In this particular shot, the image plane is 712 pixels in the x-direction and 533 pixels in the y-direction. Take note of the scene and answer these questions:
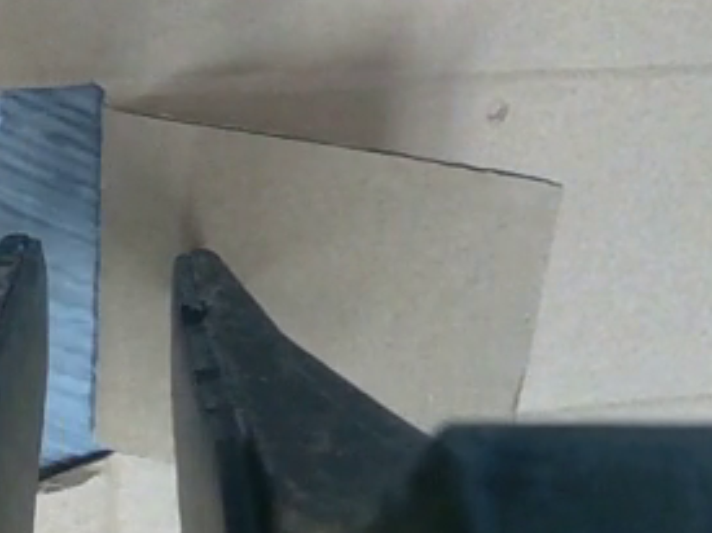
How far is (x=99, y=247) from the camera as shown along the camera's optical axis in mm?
161

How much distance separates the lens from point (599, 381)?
0.20 metres

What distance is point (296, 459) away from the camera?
0.08m

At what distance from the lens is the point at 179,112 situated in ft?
0.51

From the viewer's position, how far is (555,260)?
188 millimetres

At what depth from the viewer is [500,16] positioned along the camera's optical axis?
15.8 centimetres

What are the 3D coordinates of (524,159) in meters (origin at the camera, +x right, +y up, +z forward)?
(0.024, 0.017, 0.176)

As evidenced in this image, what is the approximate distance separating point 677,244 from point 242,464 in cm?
12.8

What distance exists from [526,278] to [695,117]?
3.6 centimetres

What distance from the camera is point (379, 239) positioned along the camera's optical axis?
6.46 inches

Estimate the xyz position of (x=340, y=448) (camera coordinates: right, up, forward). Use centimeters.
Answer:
(-0.1, -1.3, 8.3)

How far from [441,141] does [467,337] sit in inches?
1.14

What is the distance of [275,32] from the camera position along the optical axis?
15.1 cm

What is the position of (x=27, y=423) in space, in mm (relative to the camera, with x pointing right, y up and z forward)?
(-38, -18, 127)

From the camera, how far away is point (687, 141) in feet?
0.59

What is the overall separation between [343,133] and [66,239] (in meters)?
0.04

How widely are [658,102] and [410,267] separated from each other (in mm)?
44

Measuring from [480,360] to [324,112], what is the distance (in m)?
0.04
